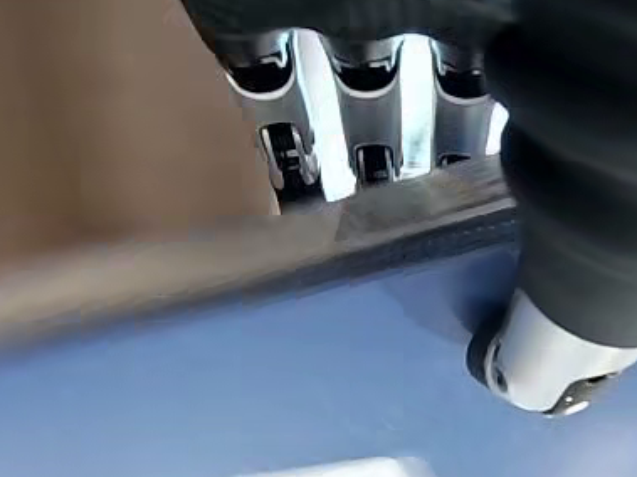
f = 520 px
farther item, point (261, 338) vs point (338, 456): Point (338, 456)
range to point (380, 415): 13cm
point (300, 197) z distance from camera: 17cm
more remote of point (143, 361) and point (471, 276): Point (143, 361)
